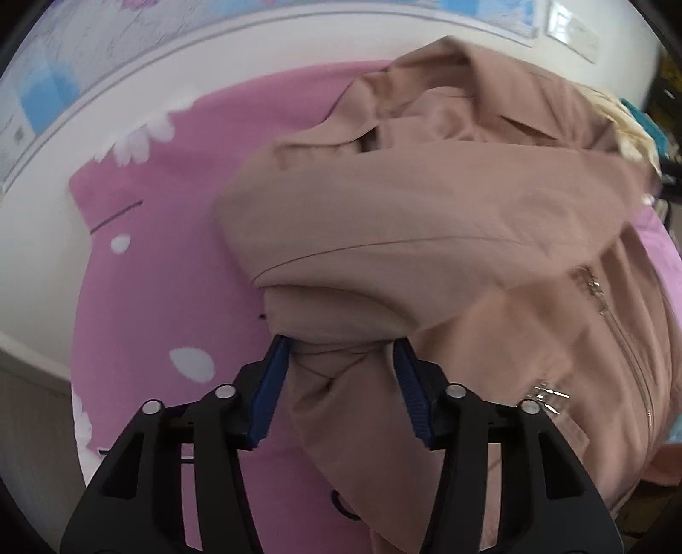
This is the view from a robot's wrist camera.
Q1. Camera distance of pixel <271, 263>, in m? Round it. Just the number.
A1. 0.13

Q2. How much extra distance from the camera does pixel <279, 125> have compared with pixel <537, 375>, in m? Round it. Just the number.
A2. 0.15

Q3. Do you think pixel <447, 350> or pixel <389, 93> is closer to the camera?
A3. pixel <447, 350>

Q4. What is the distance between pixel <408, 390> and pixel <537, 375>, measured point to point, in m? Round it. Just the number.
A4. 0.11

